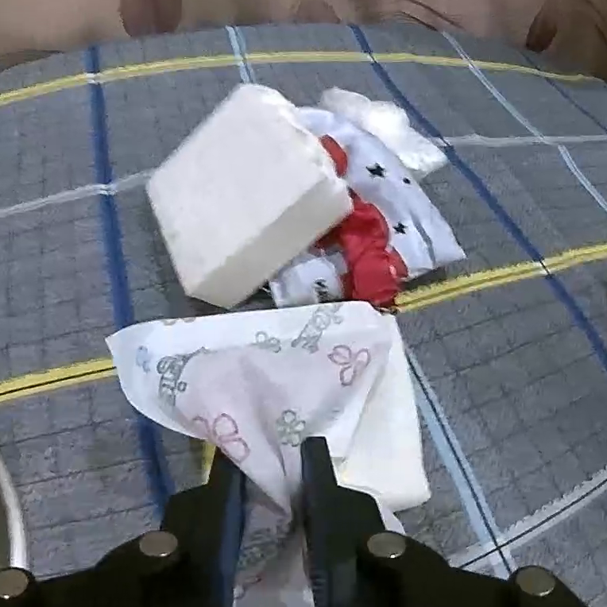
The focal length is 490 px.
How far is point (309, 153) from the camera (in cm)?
16.5
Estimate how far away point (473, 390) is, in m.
0.186
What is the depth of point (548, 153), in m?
0.302
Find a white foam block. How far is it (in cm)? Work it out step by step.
Pixel: (249, 187)
Opposite edges: (169, 252), (312, 134)
Size in pixels = √((312 - 169)² + (252 - 134)²) = 185 px
True size ≈ 7.2 cm
Depth = focal length × true size / size in pixels = 490 × 7.2 / 185 = 19.1 cm
